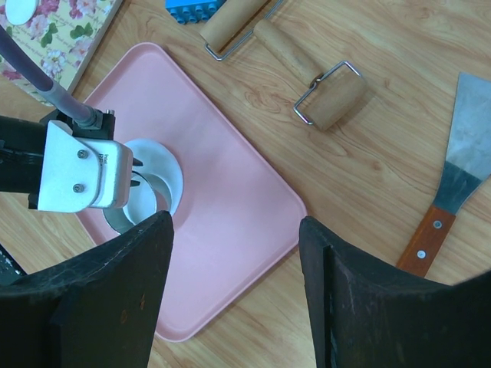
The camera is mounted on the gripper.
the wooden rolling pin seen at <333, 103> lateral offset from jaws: Right 0.087 metres
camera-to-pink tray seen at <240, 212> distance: 0.358 metres
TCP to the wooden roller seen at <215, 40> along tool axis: 0.267 metres
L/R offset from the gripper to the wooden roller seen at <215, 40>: Left 0.030 metres
